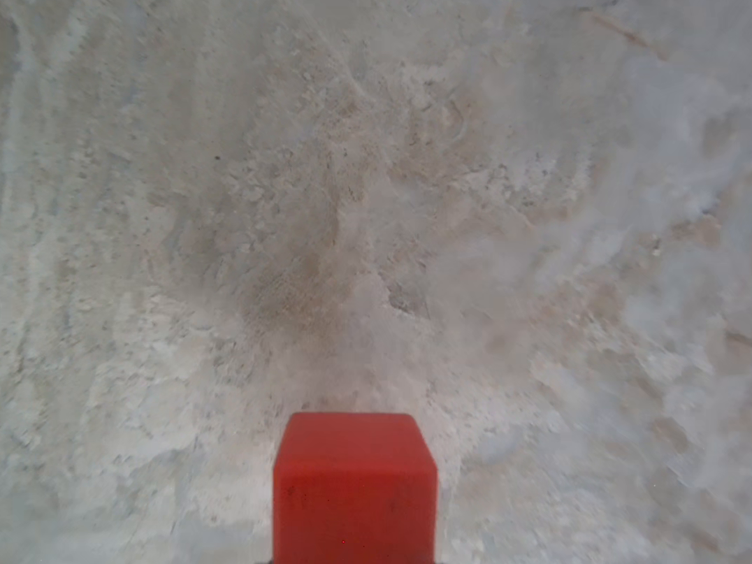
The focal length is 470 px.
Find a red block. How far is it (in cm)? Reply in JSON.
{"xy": [353, 473], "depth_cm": 8.3}
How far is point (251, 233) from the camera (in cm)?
14.4
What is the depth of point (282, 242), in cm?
14.5
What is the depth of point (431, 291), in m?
0.151
